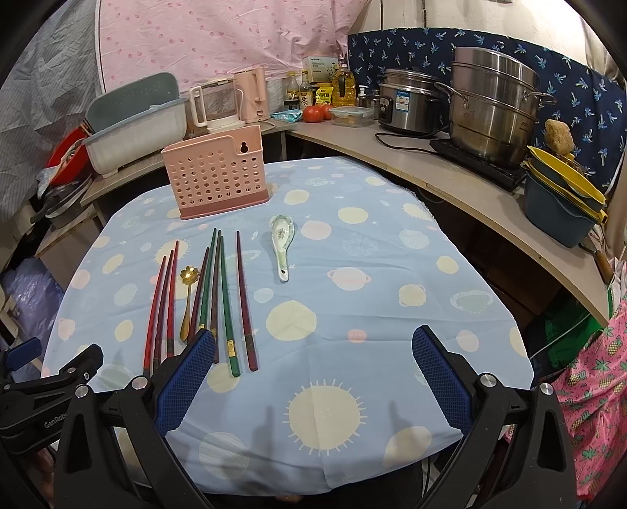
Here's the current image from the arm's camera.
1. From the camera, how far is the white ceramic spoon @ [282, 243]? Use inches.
I'd say 13.9 inches.
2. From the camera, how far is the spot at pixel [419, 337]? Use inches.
I'd say 4.0 inches.
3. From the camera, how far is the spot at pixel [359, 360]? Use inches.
I'd say 8.7 inches.
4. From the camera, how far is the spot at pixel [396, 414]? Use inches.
I'd say 7.0 inches.
